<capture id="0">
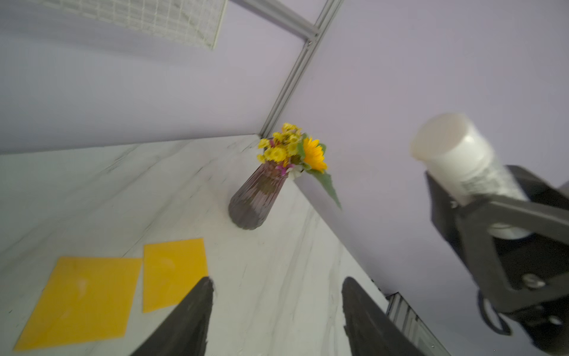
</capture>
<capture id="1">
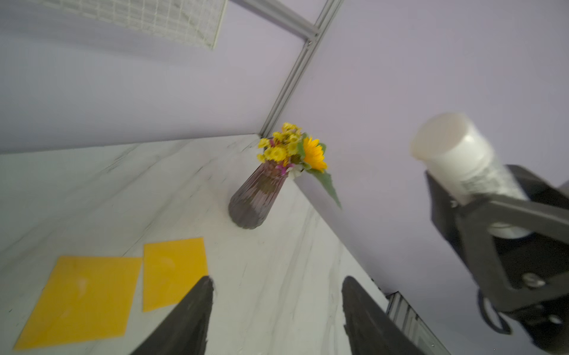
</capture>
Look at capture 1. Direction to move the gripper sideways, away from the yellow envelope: right.
